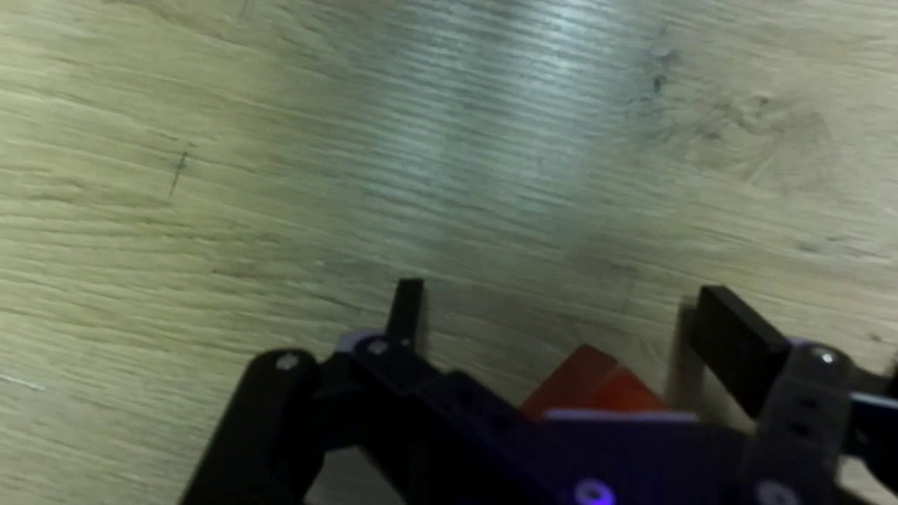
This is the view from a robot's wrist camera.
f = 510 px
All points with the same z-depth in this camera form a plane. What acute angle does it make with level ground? 6 degrees
